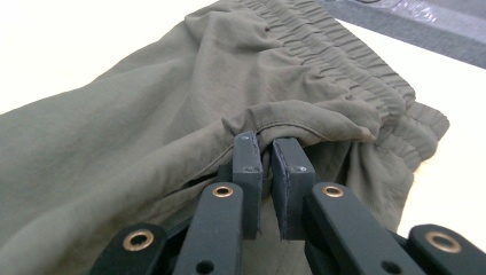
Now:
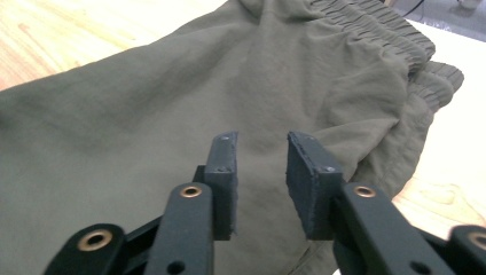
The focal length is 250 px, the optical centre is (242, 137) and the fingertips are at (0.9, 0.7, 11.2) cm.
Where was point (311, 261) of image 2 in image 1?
out of view
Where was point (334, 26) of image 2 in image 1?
[292, 59]
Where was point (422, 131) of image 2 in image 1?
[400, 199]
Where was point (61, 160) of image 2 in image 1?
out of view
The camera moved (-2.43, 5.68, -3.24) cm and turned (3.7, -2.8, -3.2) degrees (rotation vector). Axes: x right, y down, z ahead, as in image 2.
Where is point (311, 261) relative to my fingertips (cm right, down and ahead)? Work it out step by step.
Same point in image 1: out of view, so can't triangulate
Estimated depth ≈ 12.8 cm
Right of the camera = (x - centre x) · depth / focal length = (311 - 242) · 12.8 / 250 = 3.5 cm
Down from the camera = (y - centre y) · depth / focal length = (261 - 137) · 12.8 / 250 = 6.3 cm
Offset = (right, down, depth) - fingertips = (3.5, 6.3, 12.8) - (0.9, 0.7, 11.2) = (2.6, 5.6, 1.6) cm
Between the fingers? no
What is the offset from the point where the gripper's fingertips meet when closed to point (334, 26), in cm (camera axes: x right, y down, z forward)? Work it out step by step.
Same point in image 1: (292, 59)
Lens distortion: small
Corrected for the turn = (292, 59) rotated by (-3.7, 2.8, 3.2) degrees = (308, 79)
Disparity in y = 79 - 26 = 53 px
Pixels from centre = 79 - 137 = -58 px
Depth = (focal length · move down - pixels from centre · move ahead) / disparity = (250 · 5.68 - (-58) · (-3.24)) / 53 = (1420 - 187.92) / 53 = 1232.08 / 53 = 23.2 cm
Right of the camera = (x - centre x) · depth / focal length = (334 - 242) · 23.2 / 250 = 8.5 cm
Down from the camera = (y - centre y) · depth / focal length = (26 - 137) · 23.2 / 250 = -10.3 cm
Offset = (right, down, depth) - fingertips = (8.5, -10.3, 23.2) - (0.9, 0.7, 11.2) = (7.6, -11.0, 12.0) cm
Between the fingers? no
